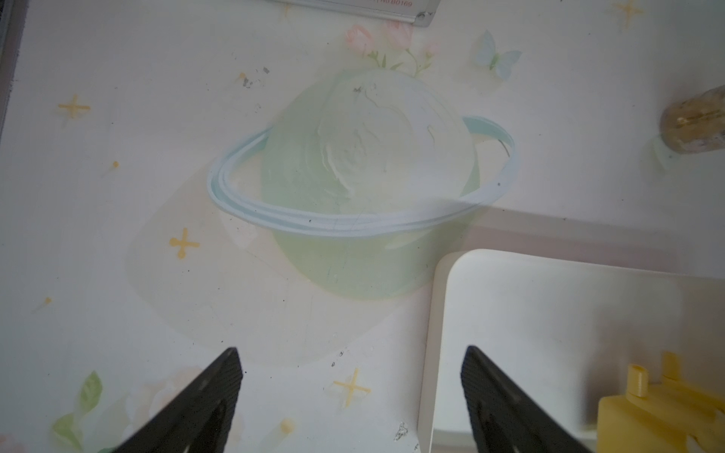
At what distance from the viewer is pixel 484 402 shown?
0.082m

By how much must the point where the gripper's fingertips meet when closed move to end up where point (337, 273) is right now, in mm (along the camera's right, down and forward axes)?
(-15, -6, 127)

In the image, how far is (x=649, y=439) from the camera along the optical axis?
192mm

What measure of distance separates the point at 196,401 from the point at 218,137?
19.9 cm

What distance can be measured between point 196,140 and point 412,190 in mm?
191

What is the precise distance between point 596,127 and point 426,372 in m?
0.271

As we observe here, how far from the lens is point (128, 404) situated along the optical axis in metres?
0.209

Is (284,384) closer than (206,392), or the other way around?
(206,392)

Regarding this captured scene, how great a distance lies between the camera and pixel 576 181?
0.243 meters

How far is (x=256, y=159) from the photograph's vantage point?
219 millimetres

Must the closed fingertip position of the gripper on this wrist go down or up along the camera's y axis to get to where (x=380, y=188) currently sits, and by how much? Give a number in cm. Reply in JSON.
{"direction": "up", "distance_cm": 7.6}

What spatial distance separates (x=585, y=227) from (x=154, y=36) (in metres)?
0.420

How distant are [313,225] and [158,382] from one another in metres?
0.176

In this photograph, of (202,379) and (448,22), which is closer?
(202,379)

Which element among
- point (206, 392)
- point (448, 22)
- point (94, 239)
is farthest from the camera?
point (448, 22)

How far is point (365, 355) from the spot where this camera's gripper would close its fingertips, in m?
0.143

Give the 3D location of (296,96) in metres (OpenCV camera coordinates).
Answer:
(-0.051, -0.101, 0.223)

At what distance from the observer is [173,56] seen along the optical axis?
8.51 inches

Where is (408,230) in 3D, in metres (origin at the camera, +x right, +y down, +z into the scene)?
(0.047, 0.010, 0.228)

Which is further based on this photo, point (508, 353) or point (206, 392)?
point (508, 353)

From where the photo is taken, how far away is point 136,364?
210 millimetres

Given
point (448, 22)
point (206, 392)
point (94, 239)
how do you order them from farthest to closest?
point (448, 22)
point (94, 239)
point (206, 392)

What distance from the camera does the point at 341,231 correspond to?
8.78 inches

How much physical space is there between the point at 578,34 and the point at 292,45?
274 mm

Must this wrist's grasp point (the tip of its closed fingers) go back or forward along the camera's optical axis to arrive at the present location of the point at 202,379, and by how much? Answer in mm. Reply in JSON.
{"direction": "back", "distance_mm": 18}

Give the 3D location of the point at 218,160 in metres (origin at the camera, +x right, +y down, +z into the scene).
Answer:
(-0.116, -0.047, 0.217)

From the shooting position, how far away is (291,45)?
22.3cm
